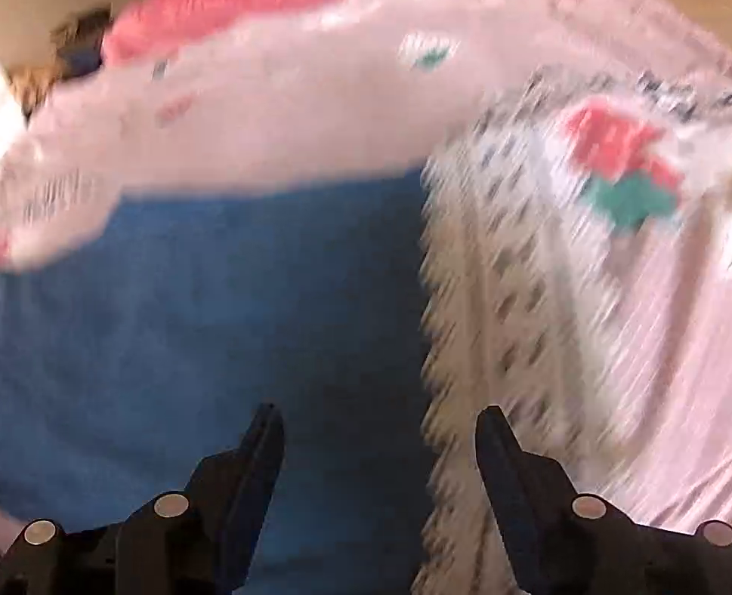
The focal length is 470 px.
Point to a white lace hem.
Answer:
(458, 334)

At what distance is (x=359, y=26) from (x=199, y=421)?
50.9 cm

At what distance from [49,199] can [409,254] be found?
18.08 inches

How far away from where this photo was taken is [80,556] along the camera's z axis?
63mm

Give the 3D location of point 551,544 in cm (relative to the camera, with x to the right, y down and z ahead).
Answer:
(3.2, 4.2, 6.7)

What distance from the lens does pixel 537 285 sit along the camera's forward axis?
0.490 ft

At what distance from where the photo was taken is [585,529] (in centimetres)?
6.6

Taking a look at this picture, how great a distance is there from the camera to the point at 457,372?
148 mm

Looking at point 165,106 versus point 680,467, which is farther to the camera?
point 165,106

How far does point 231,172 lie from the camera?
1.082 ft

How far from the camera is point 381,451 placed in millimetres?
144

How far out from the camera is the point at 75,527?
0.156m

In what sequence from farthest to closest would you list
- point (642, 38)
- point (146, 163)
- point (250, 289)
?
point (146, 163) → point (642, 38) → point (250, 289)

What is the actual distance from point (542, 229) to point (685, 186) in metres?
0.090

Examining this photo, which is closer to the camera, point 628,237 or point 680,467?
point 680,467

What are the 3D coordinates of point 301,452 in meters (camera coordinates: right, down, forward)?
(-0.022, 0.053, 0.150)

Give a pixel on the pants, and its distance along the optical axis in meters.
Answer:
[171, 334], 0.200 meters

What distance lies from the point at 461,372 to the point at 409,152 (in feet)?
0.565

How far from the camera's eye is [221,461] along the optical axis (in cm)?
8.9
